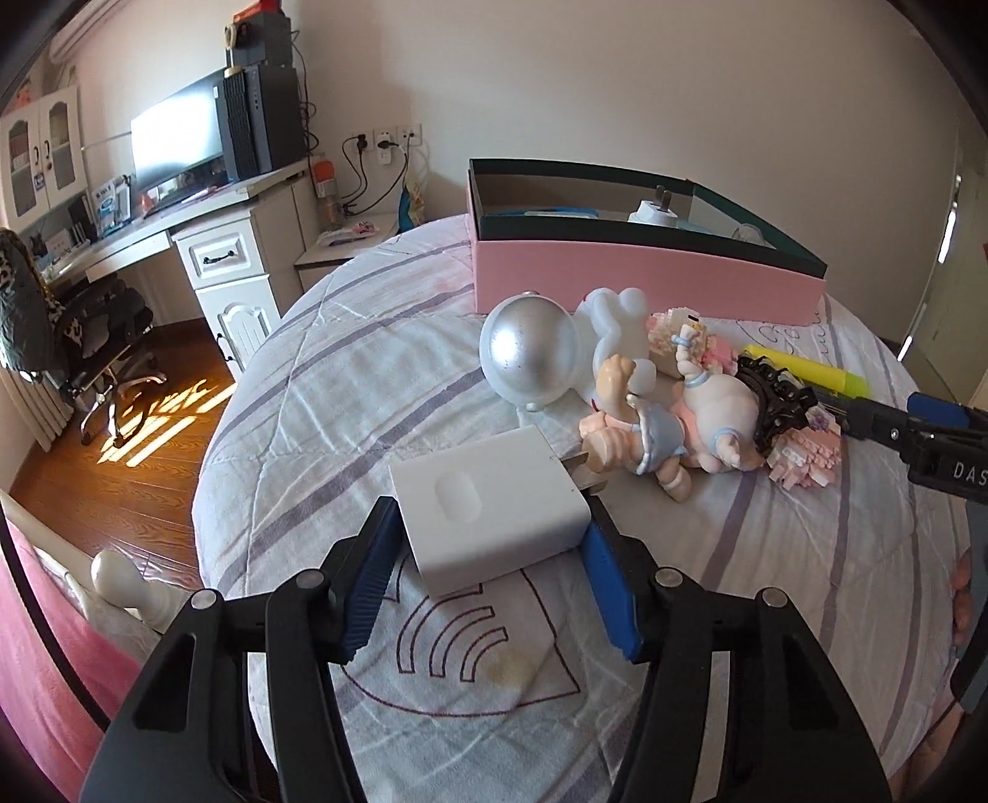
Prompt: Which is at less depth: the white block or the silver ball at pixel (530, 341)?
Response: the white block

Prompt: What's the camera's distance to the striped bedspread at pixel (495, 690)?
Response: 82mm

Prompt: 30mm: is the white block wider than that? Answer yes or no.
Response: yes

Prompt: How much jaw opening does the silver ball at pixel (530, 341) require?
Response: 40mm

